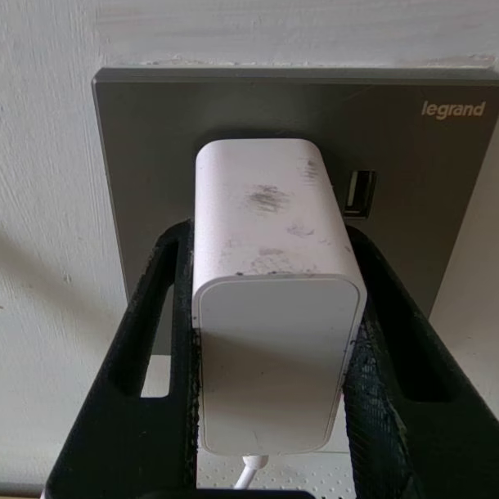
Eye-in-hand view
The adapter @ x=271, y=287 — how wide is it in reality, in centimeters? 3.0 cm
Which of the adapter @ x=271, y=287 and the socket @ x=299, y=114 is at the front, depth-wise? the adapter
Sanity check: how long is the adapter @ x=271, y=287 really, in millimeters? 70 mm
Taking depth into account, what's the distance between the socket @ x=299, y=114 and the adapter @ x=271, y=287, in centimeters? 4.7 cm
